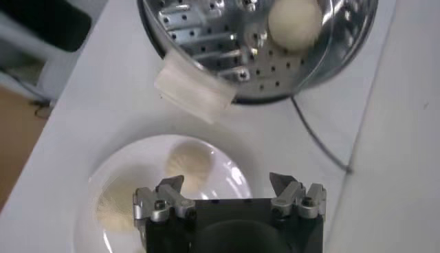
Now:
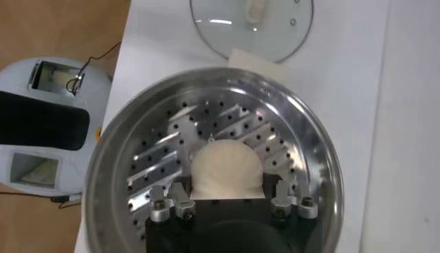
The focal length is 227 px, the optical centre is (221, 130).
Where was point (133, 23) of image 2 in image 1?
out of view
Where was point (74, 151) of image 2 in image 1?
[67, 52]
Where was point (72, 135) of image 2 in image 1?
[70, 34]
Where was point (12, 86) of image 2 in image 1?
out of view
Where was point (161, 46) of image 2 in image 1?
out of view
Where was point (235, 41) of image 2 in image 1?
out of view
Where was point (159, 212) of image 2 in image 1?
on the gripper
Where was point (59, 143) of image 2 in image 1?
[54, 36]
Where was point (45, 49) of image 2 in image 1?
out of view
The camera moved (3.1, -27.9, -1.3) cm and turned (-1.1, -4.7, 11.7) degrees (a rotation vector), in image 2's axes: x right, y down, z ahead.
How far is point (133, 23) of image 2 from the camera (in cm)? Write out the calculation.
Same point in image 1: out of view, so can't triangulate
Depth by eye ≈ 48.2 cm
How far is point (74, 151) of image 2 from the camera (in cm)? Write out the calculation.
Same point in image 1: (67, 52)
Lens distortion: small
Corrected for the turn = (67, 52) rotated by (1.1, 4.7, -11.7) degrees = (80, 81)
Parallax in y = 81 − 151 = -70 px
Pixels from centre = 81 − 130 = -49 px
Depth = (focal length × move down − pixels from centre × move ahead) / parallax = (227 × (-27.9) − (-49) × (-1.3)) / (-70) = (-6333.3 − 63.7) / (-70) = -6397 / (-70) = 91.4 cm
